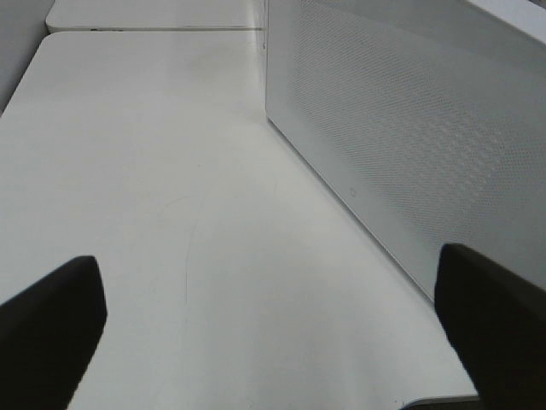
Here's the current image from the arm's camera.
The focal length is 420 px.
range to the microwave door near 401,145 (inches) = 14
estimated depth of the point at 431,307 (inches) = 15
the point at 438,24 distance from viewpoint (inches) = 11
